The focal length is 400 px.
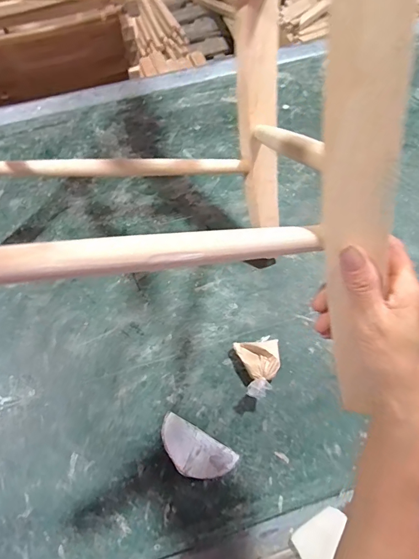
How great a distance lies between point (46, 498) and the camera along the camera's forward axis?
0.528 meters

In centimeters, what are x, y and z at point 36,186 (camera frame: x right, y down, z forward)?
(-31.6, -16.9, 72.7)

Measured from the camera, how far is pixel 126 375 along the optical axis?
0.595 meters

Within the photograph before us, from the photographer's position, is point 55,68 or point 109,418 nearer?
point 109,418

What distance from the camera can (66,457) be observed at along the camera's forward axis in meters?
0.551

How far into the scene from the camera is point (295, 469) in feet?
1.783

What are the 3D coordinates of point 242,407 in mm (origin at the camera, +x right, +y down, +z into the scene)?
(47, 184, 576)

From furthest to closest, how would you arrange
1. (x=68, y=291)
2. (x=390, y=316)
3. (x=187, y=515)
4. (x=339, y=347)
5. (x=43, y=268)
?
1. (x=68, y=291)
2. (x=187, y=515)
3. (x=339, y=347)
4. (x=390, y=316)
5. (x=43, y=268)

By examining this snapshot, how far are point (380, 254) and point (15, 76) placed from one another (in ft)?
3.823

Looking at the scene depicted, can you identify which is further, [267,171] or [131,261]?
[267,171]

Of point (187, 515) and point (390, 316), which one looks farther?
point (187, 515)

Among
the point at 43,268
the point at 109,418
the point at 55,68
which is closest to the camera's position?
the point at 43,268

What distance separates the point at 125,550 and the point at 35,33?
111.8 cm

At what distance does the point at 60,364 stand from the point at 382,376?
1.561 feet

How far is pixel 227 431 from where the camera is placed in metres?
0.564

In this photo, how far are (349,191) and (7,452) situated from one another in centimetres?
55.5

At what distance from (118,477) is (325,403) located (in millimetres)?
305

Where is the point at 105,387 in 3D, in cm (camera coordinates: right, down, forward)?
(-15.4, 16.0, 59.0)

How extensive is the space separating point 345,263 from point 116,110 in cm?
68.8

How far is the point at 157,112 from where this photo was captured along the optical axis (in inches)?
31.73

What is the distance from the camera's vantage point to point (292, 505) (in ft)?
1.717

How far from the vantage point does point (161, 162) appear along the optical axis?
58.4cm

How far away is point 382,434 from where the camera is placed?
0.961ft
